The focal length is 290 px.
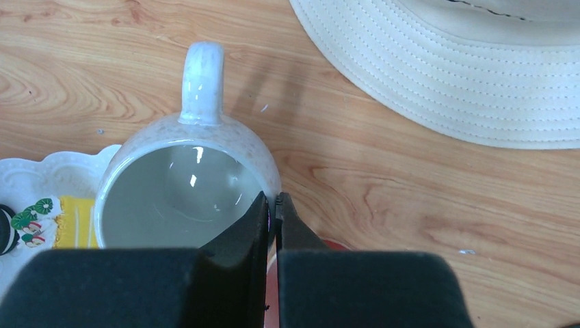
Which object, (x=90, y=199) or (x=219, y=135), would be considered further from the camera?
(x=90, y=199)

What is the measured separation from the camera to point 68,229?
8.26 inches

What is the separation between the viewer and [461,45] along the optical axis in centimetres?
17.6

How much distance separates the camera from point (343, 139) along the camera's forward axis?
0.204m

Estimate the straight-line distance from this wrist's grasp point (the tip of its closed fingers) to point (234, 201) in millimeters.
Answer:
45

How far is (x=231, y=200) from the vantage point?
18.4 centimetres

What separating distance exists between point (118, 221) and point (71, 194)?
0.456 ft

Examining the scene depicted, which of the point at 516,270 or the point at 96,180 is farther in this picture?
the point at 96,180

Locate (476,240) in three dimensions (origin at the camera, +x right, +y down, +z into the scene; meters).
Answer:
(0.119, 0.050, 0.184)

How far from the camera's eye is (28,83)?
268 mm

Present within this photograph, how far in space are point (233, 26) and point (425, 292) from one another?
23.4 cm

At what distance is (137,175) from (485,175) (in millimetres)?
206

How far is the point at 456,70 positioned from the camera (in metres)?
0.183

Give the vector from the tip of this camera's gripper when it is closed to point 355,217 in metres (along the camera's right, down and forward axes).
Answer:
(0.052, 0.018, 0.051)

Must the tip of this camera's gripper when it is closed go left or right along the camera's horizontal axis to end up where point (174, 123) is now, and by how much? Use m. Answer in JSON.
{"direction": "left", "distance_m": 0.043}

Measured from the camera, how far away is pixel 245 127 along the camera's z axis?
15.4 cm

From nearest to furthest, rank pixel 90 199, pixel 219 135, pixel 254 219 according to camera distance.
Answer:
pixel 254 219, pixel 219 135, pixel 90 199

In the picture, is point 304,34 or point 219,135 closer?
point 219,135

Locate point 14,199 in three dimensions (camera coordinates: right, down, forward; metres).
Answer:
(-0.241, 0.033, 0.257)

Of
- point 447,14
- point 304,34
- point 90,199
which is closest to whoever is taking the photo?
point 447,14

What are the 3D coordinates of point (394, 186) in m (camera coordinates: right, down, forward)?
(0.072, 0.016, 0.195)

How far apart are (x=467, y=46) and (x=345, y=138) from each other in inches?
3.58

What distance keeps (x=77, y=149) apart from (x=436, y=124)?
0.286m

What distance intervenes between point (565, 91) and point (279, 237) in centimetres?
19.3

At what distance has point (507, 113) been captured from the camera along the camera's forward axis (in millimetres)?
178

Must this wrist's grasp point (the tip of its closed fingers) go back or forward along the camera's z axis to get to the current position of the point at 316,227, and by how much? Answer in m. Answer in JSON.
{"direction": "forward", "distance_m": 0.057}

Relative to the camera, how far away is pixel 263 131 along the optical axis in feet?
0.711
